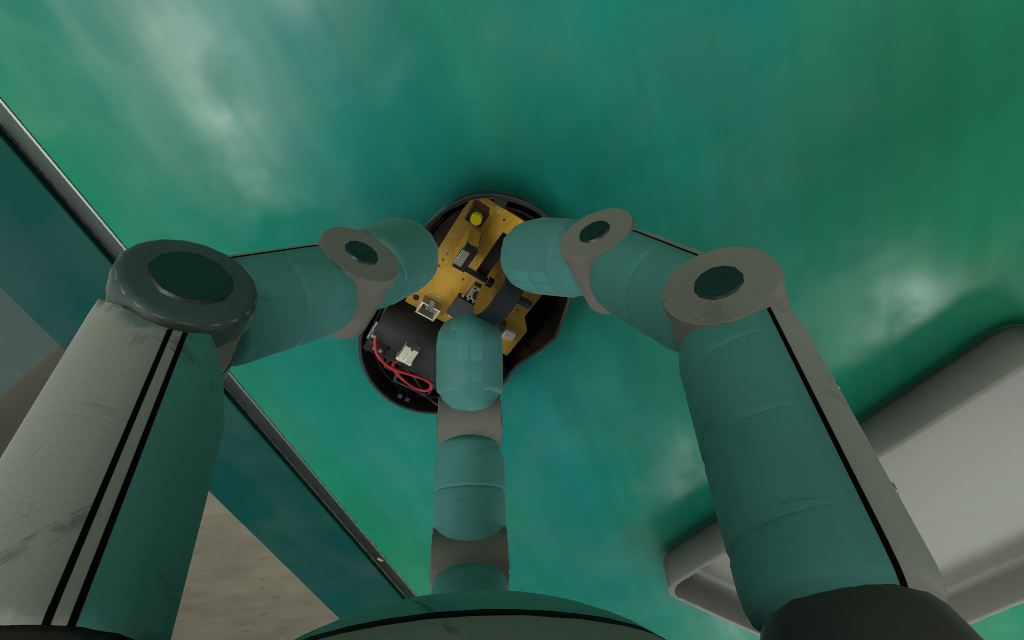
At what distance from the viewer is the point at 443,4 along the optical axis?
152mm

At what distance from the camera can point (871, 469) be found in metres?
0.067

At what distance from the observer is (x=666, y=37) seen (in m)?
0.155

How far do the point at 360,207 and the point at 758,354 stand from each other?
0.147 metres

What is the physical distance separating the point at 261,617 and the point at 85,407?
7.285ft

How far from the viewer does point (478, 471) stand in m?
0.157

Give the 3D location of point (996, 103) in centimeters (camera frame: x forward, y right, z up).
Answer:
(16.1, 14.6, 6.5)

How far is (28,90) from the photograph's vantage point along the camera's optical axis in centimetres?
17.0

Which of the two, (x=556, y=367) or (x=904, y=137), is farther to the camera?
(x=556, y=367)

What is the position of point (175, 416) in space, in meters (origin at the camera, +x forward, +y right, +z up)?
(0.072, -0.046, -0.013)

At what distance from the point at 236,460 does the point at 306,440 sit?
1.56 inches

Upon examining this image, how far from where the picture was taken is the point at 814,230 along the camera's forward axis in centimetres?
18.6

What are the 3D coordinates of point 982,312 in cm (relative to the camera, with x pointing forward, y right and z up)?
(20.2, 17.8, 0.3)

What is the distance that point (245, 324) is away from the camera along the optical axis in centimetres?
9.4

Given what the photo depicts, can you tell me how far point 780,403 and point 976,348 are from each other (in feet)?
0.623

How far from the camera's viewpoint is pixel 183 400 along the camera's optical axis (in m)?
0.075

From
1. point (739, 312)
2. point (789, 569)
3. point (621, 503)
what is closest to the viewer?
point (789, 569)

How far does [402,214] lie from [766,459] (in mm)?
149

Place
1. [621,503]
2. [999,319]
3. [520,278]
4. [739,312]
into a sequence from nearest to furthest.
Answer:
1. [739,312]
2. [520,278]
3. [999,319]
4. [621,503]

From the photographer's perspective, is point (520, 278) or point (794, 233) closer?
point (520, 278)

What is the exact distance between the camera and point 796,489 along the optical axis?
66 mm

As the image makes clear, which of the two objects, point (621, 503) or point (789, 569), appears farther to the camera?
point (621, 503)

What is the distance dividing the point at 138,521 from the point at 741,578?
0.239 ft
